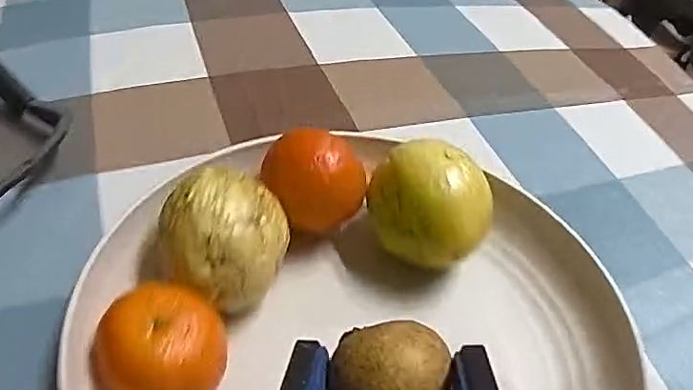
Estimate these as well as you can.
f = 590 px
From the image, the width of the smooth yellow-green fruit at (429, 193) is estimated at 4.8 centimetres.
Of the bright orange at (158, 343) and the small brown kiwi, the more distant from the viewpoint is the bright orange.
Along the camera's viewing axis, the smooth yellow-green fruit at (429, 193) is 21.0 centimetres out.
